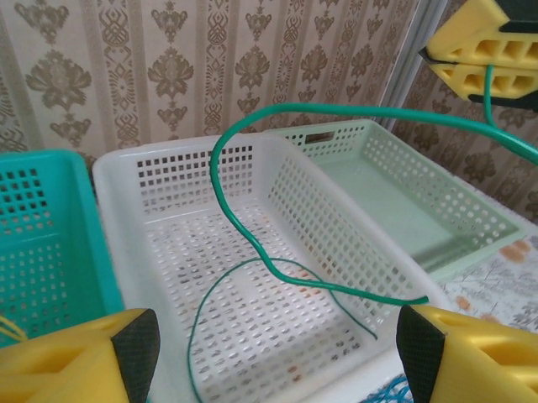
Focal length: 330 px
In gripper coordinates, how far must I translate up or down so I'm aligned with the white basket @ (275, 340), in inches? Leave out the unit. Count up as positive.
-8.4
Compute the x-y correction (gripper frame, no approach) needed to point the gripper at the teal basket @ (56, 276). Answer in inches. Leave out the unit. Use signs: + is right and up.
-9.7, -6.4
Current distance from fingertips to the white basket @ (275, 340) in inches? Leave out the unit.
11.0
